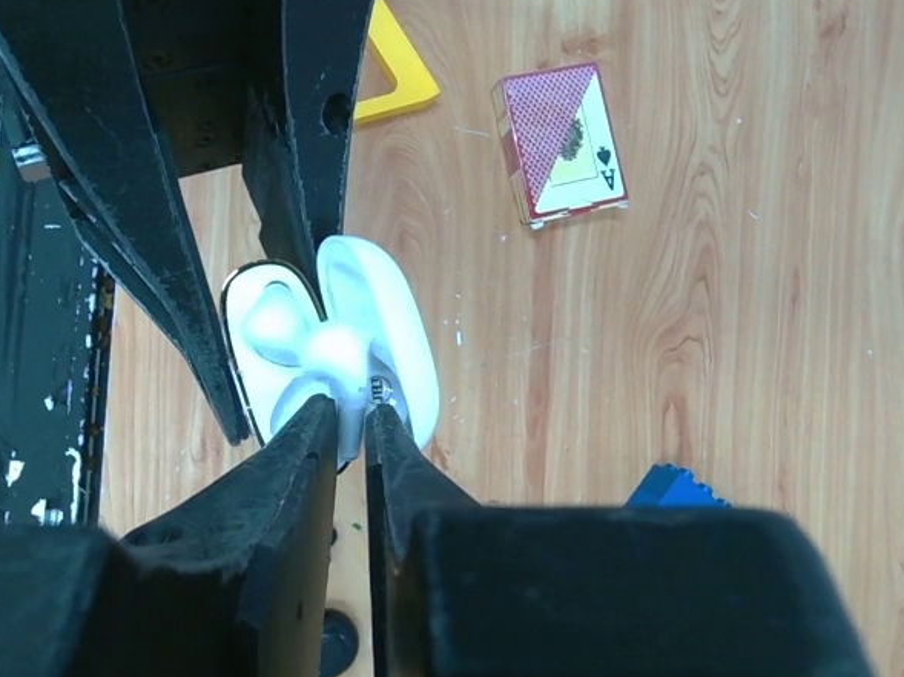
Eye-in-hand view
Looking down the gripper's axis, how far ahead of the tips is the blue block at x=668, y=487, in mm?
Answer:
102 mm
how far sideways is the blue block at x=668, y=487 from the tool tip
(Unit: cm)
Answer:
Right: 18 cm
